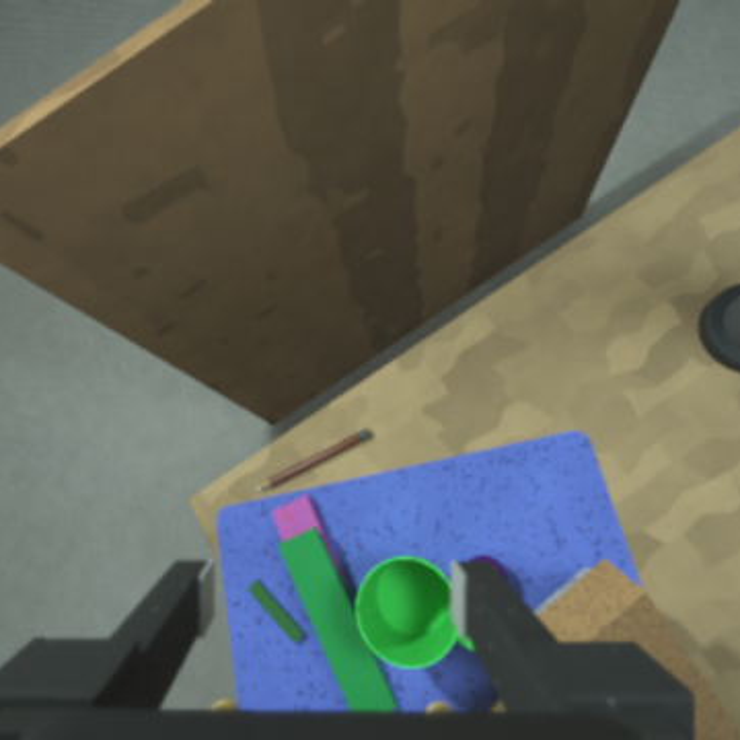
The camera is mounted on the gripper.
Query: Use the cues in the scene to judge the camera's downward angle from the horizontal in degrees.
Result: 72
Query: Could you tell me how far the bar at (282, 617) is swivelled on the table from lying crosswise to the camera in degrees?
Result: 42
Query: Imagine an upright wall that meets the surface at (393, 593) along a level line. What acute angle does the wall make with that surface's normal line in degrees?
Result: 0
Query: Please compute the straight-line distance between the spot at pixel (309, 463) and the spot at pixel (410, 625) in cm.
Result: 18.4
